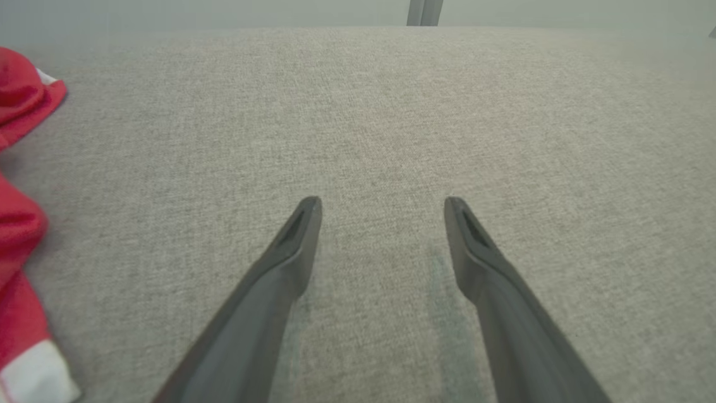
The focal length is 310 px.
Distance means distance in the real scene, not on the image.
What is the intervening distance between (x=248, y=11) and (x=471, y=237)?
22.02 inches

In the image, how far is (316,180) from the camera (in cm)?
13.6

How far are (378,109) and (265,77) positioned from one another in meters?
0.076

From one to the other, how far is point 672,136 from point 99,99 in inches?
13.52

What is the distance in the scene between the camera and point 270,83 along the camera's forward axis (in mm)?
186

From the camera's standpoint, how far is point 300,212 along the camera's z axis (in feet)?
0.313

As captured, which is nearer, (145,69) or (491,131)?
(491,131)

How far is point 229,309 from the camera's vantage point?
0.068 meters

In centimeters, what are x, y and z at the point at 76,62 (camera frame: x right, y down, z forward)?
(-18.8, -9.2, 20.1)

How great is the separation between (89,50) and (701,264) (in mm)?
379

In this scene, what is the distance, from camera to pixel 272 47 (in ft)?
0.734

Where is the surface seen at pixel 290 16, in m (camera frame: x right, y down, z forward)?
(-0.114, -0.317, 0.510)

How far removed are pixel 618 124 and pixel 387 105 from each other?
14.5 cm

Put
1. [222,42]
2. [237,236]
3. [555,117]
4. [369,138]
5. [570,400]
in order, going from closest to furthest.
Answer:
[570,400] → [237,236] → [369,138] → [555,117] → [222,42]

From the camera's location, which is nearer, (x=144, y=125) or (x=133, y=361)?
(x=133, y=361)

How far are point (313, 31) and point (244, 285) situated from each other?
0.241 metres

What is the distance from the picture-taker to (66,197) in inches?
4.98

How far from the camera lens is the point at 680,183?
0.146m

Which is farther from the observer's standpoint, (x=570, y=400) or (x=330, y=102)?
(x=330, y=102)

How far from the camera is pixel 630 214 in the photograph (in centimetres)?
13.2

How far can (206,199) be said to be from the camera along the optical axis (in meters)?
0.127

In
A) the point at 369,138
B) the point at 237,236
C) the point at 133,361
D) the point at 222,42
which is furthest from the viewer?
the point at 222,42

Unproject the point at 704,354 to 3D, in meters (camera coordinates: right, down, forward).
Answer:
(0.123, 0.055, 0.097)
